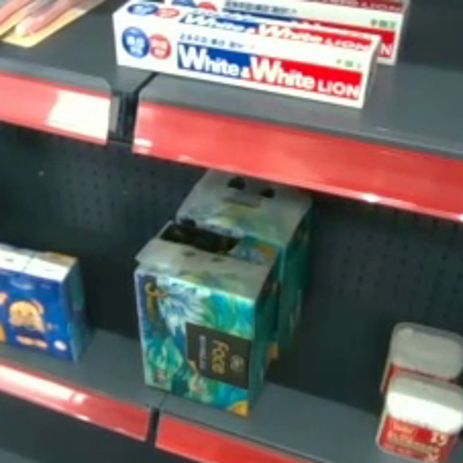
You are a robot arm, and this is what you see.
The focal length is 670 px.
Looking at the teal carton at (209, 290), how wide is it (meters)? 0.144m.
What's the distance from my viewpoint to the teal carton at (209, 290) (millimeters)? 656mm.
